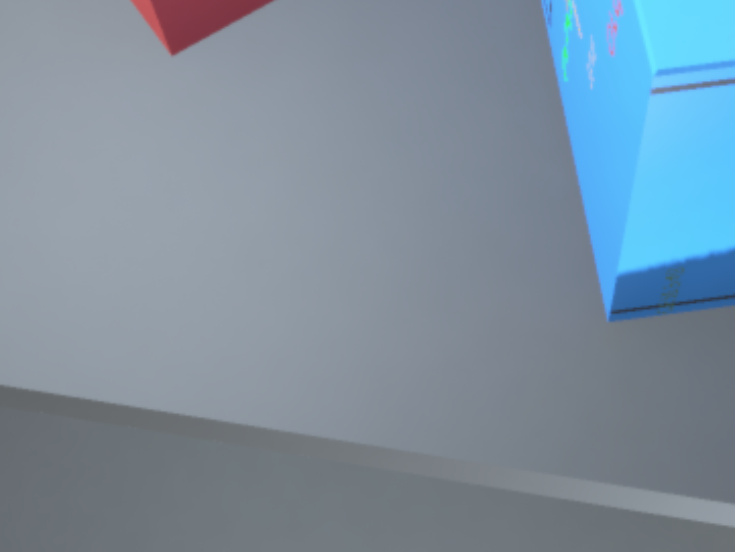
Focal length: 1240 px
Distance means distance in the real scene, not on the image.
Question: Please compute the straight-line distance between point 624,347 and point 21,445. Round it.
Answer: Around 15 inches

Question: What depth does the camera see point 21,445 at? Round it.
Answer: Around 23 inches

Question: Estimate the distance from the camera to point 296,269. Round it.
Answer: Around 12 inches

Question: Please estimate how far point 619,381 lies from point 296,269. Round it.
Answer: Around 3 inches

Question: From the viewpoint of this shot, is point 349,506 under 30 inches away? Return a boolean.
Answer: True

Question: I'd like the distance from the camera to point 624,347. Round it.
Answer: Around 12 inches

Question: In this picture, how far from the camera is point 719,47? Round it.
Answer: Around 8 inches

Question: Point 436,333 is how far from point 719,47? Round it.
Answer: Around 4 inches

